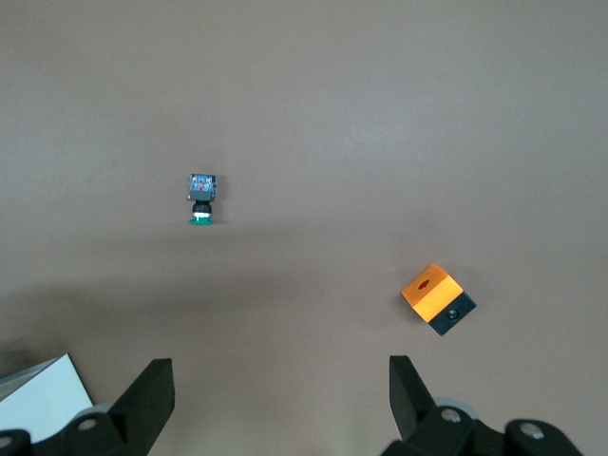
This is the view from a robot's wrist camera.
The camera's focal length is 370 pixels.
**Question:** I'd like to know the width of the orange block near [433, 290].
[A] 0.072 m
[B] 0.036 m
**Answer:** [A] 0.072 m

